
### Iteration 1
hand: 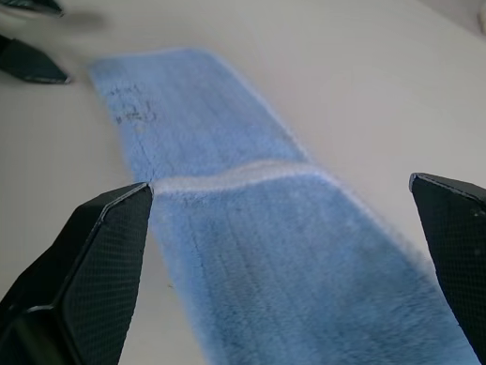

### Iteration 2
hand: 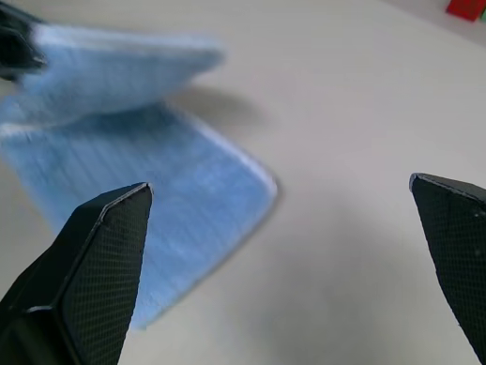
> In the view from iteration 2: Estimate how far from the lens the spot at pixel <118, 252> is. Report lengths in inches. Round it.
3
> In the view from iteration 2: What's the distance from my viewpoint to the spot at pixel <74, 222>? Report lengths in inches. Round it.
3
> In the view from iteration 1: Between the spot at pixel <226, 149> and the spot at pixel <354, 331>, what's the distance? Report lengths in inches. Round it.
5
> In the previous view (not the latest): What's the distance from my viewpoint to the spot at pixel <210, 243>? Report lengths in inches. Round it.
8
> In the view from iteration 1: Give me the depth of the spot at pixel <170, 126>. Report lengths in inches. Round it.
10
